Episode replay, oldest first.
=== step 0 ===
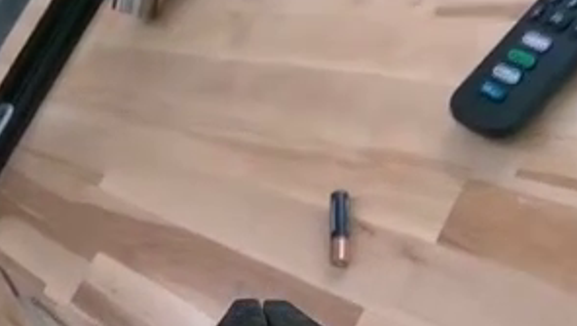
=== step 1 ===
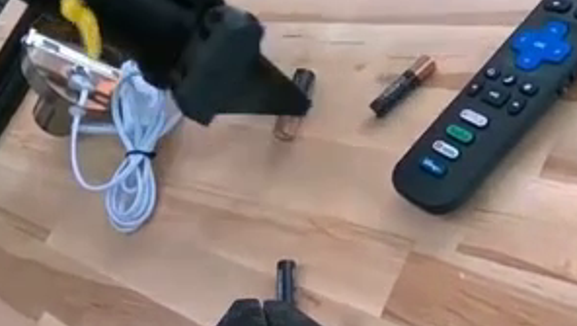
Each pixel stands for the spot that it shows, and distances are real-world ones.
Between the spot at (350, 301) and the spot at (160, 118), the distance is 21.2 cm.
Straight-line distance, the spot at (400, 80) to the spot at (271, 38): 13.0 cm.
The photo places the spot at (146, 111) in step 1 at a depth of 46.5 cm.
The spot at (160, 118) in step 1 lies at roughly 46.7 cm from the camera.
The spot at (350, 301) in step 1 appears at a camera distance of 33.5 cm.
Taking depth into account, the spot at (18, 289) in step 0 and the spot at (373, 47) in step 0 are 34.3 cm apart.
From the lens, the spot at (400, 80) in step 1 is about 38.5 cm away.
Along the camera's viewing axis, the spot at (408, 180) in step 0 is 35.8 cm out.
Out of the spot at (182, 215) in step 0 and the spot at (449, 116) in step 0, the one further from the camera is the spot at (182, 215) in step 0.
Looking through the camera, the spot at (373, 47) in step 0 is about 42.2 cm away.
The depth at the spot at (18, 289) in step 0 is 50.6 cm.
